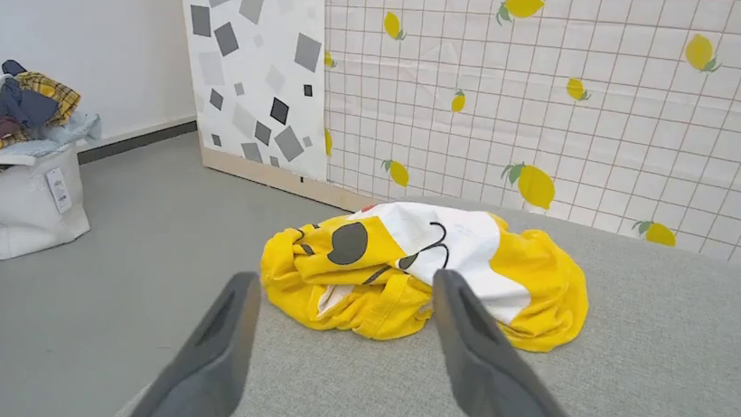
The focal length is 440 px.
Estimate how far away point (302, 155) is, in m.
1.30
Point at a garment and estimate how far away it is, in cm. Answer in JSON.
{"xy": [351, 266], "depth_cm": 31.5}
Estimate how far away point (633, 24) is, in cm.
76.0
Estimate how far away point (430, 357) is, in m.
0.31
